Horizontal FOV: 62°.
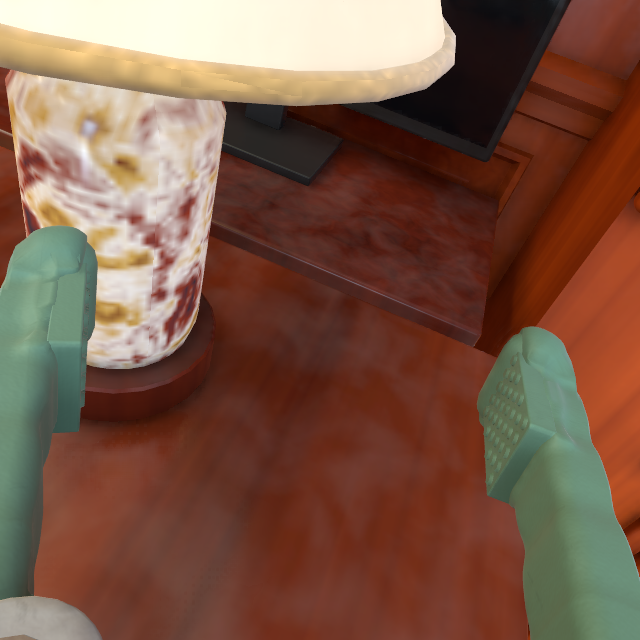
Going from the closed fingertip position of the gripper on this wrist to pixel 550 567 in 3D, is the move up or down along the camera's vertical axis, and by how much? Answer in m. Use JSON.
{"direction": "down", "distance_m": 0.039}

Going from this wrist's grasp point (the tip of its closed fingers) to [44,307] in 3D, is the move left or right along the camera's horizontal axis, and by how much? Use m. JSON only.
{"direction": "left", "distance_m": 0.047}

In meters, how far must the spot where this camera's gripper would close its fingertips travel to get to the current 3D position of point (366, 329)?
0.267

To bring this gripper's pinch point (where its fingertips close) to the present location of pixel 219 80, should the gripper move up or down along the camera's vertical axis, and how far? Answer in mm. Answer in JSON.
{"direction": "up", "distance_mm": 52}

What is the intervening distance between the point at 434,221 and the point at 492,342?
0.612ft

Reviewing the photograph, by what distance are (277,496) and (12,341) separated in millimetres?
216

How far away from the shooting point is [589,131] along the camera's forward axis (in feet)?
2.122

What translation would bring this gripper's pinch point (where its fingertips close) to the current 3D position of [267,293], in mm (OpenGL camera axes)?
(-36, 22, -265)

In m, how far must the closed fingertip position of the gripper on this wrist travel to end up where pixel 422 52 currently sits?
0.091

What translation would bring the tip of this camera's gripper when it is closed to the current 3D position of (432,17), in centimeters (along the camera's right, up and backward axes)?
(3.9, 9.6, -2.8)

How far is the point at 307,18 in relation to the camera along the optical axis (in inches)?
4.78

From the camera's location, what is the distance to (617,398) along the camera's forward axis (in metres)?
0.580

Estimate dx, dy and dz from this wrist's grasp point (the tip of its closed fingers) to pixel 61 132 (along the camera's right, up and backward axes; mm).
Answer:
(-90, 70, -56)

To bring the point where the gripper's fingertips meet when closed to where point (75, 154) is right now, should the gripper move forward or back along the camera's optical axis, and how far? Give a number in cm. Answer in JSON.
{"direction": "forward", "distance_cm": 6.0}

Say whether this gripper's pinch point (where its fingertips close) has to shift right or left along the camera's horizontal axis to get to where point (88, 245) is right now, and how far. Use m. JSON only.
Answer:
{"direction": "left", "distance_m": 0.047}

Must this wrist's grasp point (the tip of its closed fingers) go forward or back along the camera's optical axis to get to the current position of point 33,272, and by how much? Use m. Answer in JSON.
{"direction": "back", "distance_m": 0.030}

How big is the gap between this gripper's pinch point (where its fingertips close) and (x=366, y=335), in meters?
0.262

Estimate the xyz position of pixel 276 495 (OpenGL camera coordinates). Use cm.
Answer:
(-2.3, -9.4, -28.4)

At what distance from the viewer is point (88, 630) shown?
0.173 ft

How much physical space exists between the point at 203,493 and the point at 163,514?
2.2 centimetres
